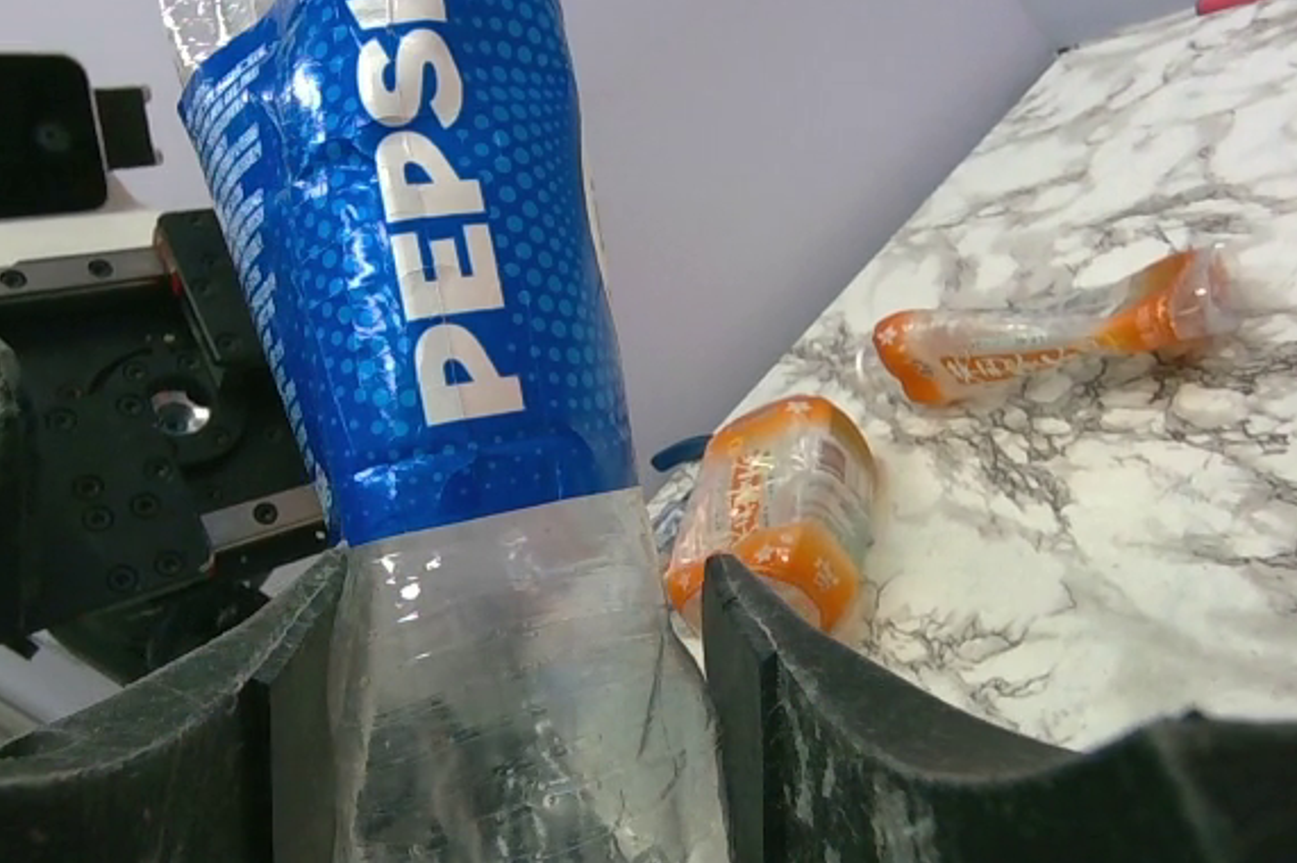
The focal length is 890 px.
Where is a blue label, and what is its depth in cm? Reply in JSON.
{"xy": [387, 135], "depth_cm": 10.3}
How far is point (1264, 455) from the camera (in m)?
0.37
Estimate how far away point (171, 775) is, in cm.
7.0
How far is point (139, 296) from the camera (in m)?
0.23
